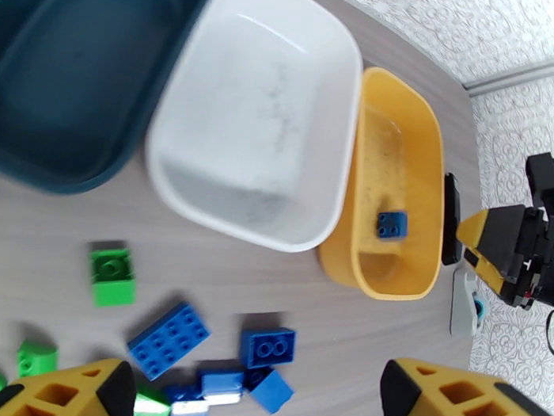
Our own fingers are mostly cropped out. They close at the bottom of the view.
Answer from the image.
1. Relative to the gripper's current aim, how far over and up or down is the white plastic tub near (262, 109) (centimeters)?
right: 1.5 and up: 4.2
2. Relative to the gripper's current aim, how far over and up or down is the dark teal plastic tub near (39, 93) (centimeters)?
left: 17.0 and up: 8.2
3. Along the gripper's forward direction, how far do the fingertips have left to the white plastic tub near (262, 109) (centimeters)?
27.2
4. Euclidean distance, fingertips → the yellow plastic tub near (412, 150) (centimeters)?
40.9
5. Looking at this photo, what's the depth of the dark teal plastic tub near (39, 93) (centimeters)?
21.3
